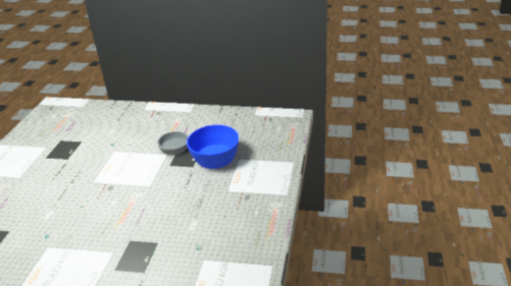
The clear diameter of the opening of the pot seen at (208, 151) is 10.3cm.
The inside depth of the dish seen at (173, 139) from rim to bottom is 1.6cm.
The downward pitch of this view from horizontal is 36 degrees.
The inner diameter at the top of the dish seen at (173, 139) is 6.2cm.
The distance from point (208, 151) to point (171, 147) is 8.3cm.
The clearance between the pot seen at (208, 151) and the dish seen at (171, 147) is 1.8cm.
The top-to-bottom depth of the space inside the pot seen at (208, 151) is 4.3cm.
